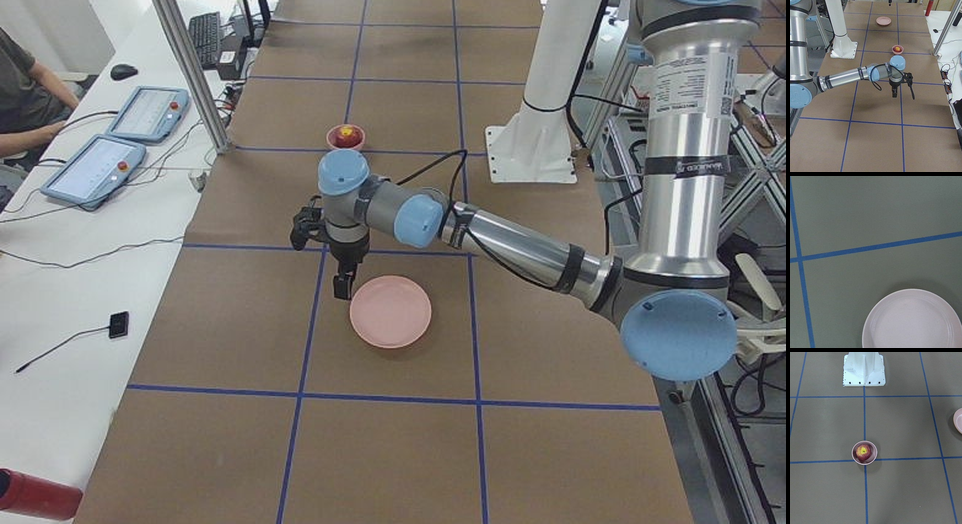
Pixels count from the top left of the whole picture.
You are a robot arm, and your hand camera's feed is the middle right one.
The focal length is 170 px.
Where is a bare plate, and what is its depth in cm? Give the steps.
Position in the image: (912, 322)
Opposite edges: (866, 318), (958, 318)
Size in the image = 958 - 866 = 92 px
Actual size: about 17.9 cm
Depth = focal length * actual size / size in the image = 170 * 17.9 / 92 = 33.1 cm
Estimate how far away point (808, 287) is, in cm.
36.2
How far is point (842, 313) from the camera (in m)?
0.360
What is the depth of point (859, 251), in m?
0.363
